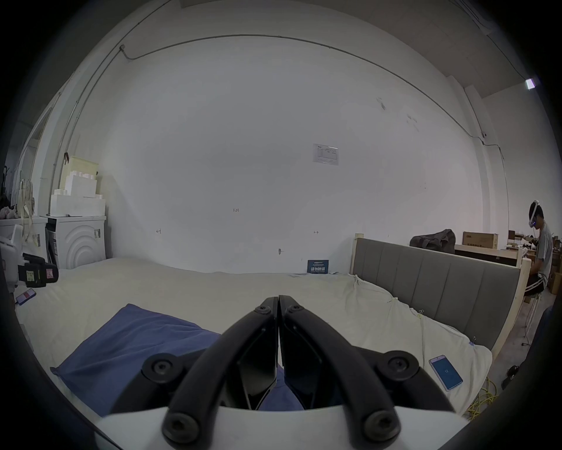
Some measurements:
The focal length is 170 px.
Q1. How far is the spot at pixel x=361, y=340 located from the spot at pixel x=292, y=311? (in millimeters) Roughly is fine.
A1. 568

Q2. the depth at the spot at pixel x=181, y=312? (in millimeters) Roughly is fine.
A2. 536

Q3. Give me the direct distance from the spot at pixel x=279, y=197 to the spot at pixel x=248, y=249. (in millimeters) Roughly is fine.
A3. 440

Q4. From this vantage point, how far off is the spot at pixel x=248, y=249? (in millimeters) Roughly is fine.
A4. 1190

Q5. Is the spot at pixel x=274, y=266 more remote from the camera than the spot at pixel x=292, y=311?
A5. yes

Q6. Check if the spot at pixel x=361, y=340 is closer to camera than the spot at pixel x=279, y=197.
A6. yes

